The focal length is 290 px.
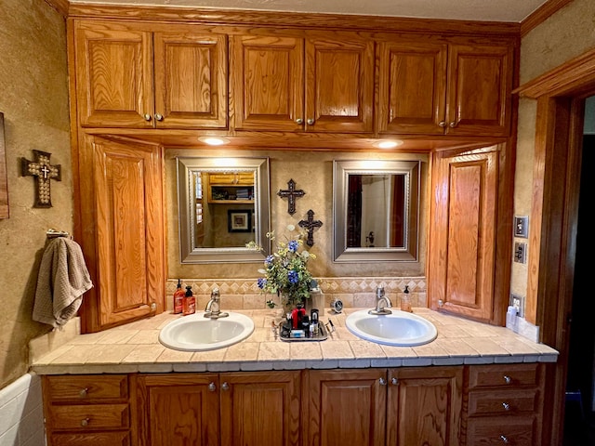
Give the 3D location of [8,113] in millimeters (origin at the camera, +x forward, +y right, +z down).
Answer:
(1159, -1163, -440)

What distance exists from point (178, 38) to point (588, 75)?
1.86 meters

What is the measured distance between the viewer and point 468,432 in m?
1.40

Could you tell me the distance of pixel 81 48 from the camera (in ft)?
4.64

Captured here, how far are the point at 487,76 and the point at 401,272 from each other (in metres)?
1.25

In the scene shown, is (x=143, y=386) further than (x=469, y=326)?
No

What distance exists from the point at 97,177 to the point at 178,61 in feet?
2.35

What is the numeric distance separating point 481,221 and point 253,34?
161 centimetres

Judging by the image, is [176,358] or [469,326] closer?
[176,358]

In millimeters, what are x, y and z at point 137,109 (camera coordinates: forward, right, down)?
(1438, -802, -569)

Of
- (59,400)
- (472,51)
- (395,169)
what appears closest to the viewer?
(59,400)

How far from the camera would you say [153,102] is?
1.44 m

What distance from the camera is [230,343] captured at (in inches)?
55.9

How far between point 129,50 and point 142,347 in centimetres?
146

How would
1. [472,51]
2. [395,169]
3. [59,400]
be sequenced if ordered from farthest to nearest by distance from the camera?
[395,169] → [472,51] → [59,400]

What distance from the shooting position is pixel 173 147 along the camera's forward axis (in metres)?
1.82

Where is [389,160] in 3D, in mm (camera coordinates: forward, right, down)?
(1902, 605, -415)

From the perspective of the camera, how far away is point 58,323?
1.32 m

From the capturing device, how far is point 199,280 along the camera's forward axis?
1.89 metres

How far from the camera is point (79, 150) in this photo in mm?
1455

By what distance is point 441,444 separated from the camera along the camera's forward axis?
1404mm

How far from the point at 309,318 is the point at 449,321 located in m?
0.87
